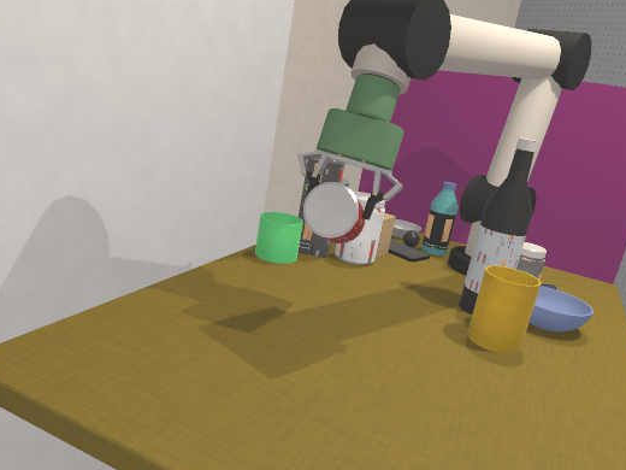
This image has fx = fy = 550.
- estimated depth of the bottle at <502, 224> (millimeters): 885
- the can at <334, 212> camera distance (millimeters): 711
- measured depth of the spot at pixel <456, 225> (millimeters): 1544
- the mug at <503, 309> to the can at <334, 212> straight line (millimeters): 293
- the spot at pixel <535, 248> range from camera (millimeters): 999
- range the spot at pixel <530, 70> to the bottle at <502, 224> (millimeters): 324
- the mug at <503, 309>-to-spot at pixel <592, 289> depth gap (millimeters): 415
